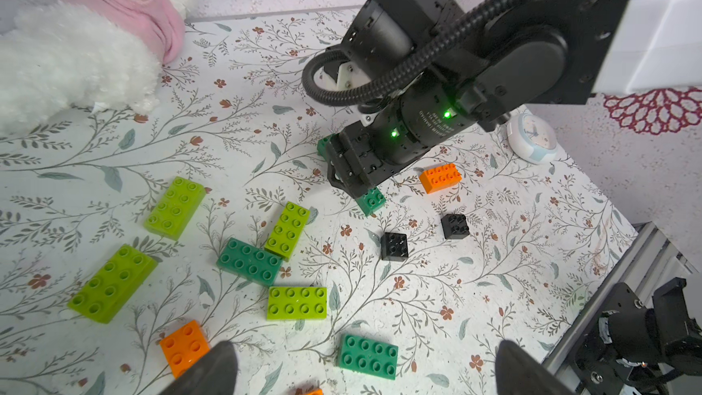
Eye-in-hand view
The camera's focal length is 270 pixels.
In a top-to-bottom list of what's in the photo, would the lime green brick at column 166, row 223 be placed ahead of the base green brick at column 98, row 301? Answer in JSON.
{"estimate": "yes"}
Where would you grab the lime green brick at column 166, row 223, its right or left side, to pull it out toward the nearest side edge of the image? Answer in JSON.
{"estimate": "left"}
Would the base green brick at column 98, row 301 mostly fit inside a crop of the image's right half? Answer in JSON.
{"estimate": "no"}
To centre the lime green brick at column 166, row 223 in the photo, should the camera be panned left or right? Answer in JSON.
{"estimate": "left"}
